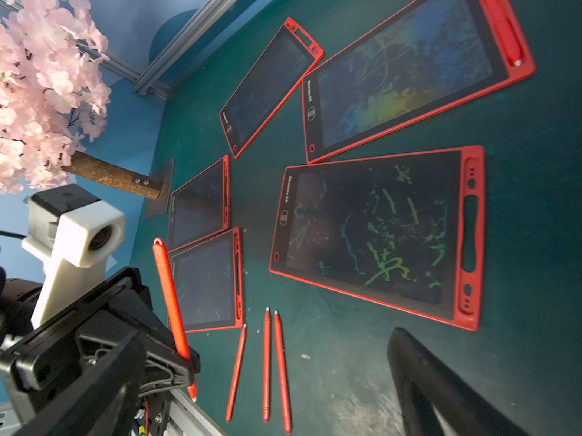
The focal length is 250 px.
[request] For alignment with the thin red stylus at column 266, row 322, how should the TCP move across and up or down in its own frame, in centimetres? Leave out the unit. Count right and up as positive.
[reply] (0.6, -19.1)
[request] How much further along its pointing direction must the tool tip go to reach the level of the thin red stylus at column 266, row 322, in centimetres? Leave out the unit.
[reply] 17.1
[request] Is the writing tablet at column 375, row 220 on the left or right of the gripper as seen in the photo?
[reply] right
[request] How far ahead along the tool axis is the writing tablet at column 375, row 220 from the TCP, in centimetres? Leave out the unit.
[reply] 16.9
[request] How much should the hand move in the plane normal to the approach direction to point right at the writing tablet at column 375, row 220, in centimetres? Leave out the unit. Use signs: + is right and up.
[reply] (12.0, -4.4)
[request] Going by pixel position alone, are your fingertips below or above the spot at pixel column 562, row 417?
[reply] above
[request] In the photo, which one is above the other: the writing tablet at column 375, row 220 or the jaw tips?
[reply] the writing tablet at column 375, row 220
